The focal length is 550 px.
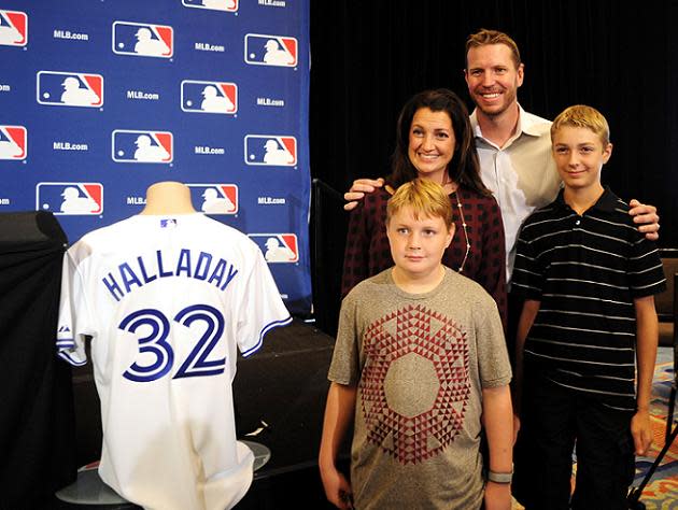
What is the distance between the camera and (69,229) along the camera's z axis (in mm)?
3303

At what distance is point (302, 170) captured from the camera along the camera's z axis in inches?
146

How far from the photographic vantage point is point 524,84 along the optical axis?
14.5ft

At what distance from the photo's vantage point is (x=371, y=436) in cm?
124

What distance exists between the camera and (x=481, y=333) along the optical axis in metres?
1.24

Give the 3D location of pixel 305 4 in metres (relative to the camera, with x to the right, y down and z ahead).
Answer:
(-0.22, -1.64, 3.63)

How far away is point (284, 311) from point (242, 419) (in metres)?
0.66

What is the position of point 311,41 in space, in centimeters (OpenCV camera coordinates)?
(-19, -148, 383)

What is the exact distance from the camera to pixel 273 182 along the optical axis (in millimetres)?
3650

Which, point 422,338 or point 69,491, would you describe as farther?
point 69,491

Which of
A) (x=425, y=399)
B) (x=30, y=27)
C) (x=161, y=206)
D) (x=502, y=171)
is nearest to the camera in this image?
(x=425, y=399)

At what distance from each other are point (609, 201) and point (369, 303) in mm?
798

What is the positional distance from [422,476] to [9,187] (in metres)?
3.00

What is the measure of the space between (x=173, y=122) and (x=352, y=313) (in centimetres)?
256

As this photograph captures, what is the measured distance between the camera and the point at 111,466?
1.46 m

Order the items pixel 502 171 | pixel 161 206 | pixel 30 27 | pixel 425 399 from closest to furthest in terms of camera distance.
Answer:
pixel 425 399
pixel 161 206
pixel 502 171
pixel 30 27

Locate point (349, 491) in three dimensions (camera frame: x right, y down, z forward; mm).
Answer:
(25, 571, 1341)

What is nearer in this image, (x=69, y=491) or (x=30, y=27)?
(x=69, y=491)

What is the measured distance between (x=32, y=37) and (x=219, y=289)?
2.59 m

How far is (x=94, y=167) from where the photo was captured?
3311 millimetres

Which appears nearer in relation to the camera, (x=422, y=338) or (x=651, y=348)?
(x=422, y=338)

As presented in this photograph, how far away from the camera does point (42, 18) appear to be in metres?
3.19

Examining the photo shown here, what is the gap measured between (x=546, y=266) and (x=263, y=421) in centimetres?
114
